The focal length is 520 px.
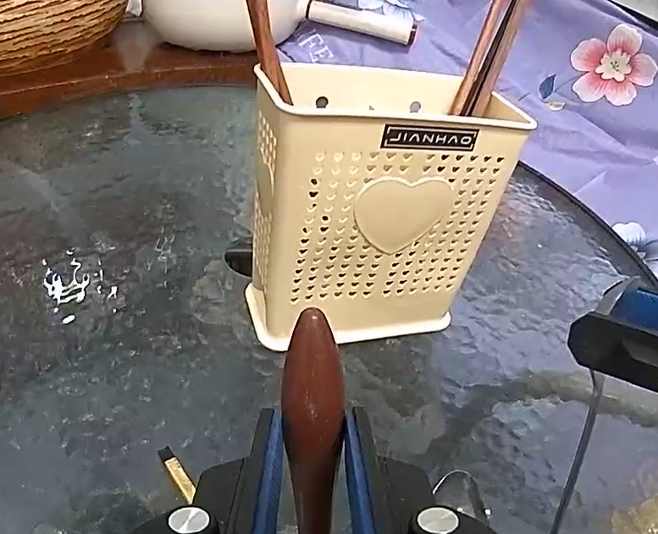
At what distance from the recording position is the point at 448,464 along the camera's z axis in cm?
27.0

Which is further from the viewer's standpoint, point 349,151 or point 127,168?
point 127,168

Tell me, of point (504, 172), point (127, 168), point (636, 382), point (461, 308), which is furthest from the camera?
point (127, 168)

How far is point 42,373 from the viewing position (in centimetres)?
27.0

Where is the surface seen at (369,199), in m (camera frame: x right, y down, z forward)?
(0.020, -0.034, 0.259)

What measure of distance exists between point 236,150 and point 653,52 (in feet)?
2.321

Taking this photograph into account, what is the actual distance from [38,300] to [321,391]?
27.6 cm

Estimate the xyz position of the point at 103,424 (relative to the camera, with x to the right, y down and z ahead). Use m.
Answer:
(-0.122, 0.084, 0.253)

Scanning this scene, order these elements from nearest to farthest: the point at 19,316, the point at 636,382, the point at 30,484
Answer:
the point at 636,382 < the point at 30,484 < the point at 19,316

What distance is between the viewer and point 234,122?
0.581 m

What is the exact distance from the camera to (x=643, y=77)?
2.346 ft

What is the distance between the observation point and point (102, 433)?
24.8cm

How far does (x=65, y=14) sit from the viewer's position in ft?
2.001

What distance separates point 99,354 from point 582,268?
41.5cm

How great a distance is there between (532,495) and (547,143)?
2.097 ft

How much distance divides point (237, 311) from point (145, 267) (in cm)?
8.0

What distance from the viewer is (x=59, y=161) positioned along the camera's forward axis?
18.23 inches

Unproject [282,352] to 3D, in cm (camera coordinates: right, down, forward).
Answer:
(-2.9, 5.3, 31.6)

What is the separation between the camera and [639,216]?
2.131 feet

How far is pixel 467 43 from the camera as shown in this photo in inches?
34.86

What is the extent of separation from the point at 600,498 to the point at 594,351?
0.179 metres

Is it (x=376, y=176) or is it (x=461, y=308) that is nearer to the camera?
(x=376, y=176)

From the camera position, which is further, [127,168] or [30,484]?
[127,168]
